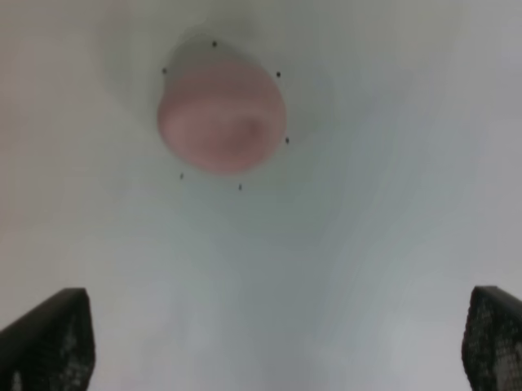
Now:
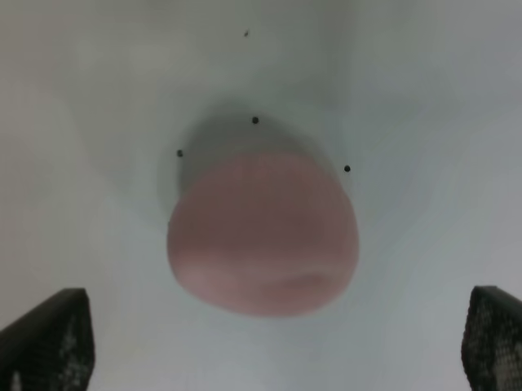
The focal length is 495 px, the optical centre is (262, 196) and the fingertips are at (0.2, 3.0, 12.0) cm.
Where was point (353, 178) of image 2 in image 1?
[283, 81]
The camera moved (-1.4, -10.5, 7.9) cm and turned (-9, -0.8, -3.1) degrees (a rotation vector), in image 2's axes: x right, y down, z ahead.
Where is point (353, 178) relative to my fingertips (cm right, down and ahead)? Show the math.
Match in image 1: (283, 81)
Lens distortion: small
Without the rotation = (283, 81) rotated by (9, 0.8, 3.1) degrees = (300, -3)
Parallax in y = -3 − 178 = -181 px
Pixels from centre = -3 − 196 = -199 px
Depth = (focal length × move down − pixels from centre × move ahead) ÷ parallax = (495 × (-10.5) − (-199) × 7.9) ÷ (-181) = (-5197.5 − (-1572.1)) ÷ (-181) = -3625.4 ÷ (-181) = 20.0 cm
Right of the camera = (x − centre x) × depth ÷ focal length = (353 − 262) × 20.0 ÷ 495 = 3.7 cm
Down from the camera = (y − centre y) × depth ÷ focal length = (178 − 196) × 20.0 ÷ 495 = -0.7 cm
From the fingertips = (right, down, depth) − fingertips = (3.7, -0.7, 20.0) − (0.2, 3.0, 12.0) = (3.5, -3.7, 8.0) cm
Would the fingertips close on that exact spot? no
